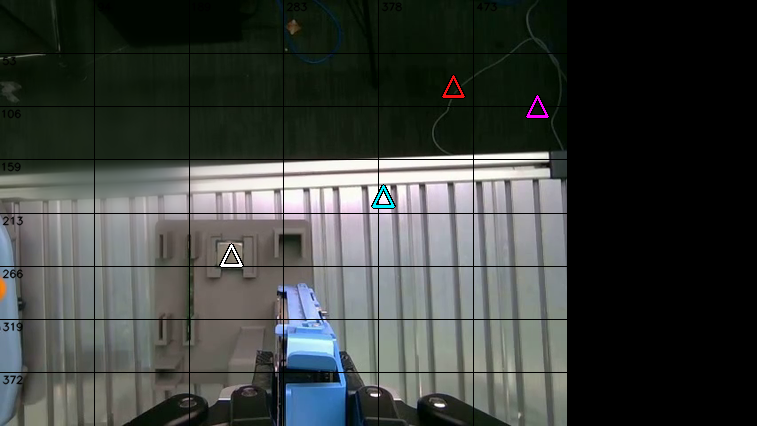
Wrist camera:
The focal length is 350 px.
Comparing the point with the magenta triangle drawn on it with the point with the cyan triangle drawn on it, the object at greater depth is the point with the magenta triangle drawn on it.
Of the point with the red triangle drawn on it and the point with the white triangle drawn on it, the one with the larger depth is the point with the red triangle drawn on it.
